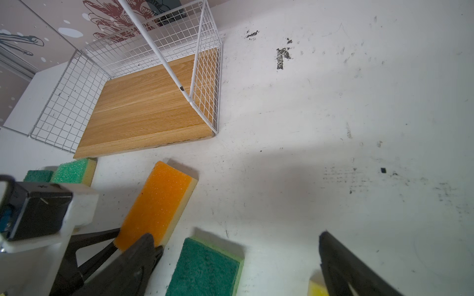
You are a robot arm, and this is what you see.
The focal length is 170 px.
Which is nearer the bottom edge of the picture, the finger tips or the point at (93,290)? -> The point at (93,290) is closer to the bottom edge than the finger tips.
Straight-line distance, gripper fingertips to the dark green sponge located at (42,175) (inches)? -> From the end effector fingertips to the dark green sponge located at (42,175) it is 17.2 inches.
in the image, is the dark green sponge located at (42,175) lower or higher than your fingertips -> In the image, the dark green sponge located at (42,175) appears higher than the fingertips.
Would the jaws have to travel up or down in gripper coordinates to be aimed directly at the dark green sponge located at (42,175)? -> To aim directly at the dark green sponge located at (42,175), the end effector must shift, in its own frame, down.
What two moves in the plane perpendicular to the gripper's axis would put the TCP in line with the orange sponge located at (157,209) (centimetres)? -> In the tool frame, pointing the fingers straight at the orange sponge located at (157,209) calls for a shift of 10.3 centimetres to the left and 8.3 centimetres down.
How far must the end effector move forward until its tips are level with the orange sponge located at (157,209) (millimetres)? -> In the pointing direction, the distance still to close between the jaws and the orange sponge located at (157,209) is 102 millimetres.
